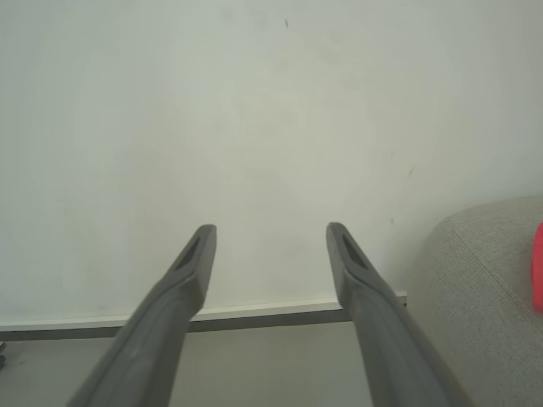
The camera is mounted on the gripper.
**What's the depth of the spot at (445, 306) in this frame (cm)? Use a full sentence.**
The spot at (445, 306) has a depth from the camera of 29.5 cm.

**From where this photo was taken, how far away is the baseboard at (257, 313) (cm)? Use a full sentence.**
Looking through the camera, the baseboard at (257, 313) is about 58.4 cm away.

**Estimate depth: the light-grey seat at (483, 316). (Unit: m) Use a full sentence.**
From where the picture was taken, the light-grey seat at (483, 316) is about 0.242 m away.

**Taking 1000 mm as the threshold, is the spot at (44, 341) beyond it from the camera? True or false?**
false

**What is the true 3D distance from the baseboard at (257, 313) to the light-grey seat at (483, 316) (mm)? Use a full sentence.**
Measured point to point, the baseboard at (257, 313) and the light-grey seat at (483, 316) are 432 mm apart.

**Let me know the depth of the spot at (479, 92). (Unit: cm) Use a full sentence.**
The estimated depth of the spot at (479, 92) from the camera is 38.7 cm.

